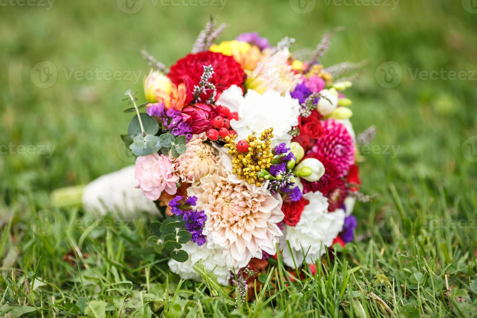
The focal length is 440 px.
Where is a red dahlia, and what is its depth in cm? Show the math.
Location: (220, 75)
Endpoints: (171, 67), (244, 75)
Apparent size = sqrt((244 - 171)^2 + (75 - 67)^2) = 73 px
Real size ≈ 7.7 cm
Distance from the camera = focal length * real size / apparent size = 440 * 7.7 / 73 = 46.4 cm
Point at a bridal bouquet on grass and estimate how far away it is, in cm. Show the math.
Location: (244, 155)
Endpoints: (241, 34), (250, 271)
Apparent size = sqrt((250 - 241)^2 + (271 - 34)^2) = 237 px
Real size ≈ 23.7 cm
Distance from the camera = focal length * real size / apparent size = 440 * 23.7 / 237 = 44.0 cm
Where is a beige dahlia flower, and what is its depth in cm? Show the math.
Location: (238, 216)
Endpoints: (204, 176), (269, 253)
Apparent size = sqrt((269 - 204)^2 + (253 - 176)^2) = 101 px
Real size ≈ 9.8 cm
Distance from the camera = focal length * real size / apparent size = 440 * 9.8 / 101 = 42.7 cm
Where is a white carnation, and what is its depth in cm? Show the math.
Location: (262, 113)
Endpoints: (217, 101), (297, 121)
Apparent size = sqrt((297 - 217)^2 + (121 - 101)^2) = 82 px
Real size ≈ 8.1 cm
Distance from the camera = focal length * real size / apparent size = 440 * 8.1 / 82 = 43.5 cm
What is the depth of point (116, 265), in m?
0.486
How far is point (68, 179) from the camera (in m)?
0.668
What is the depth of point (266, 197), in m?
0.426
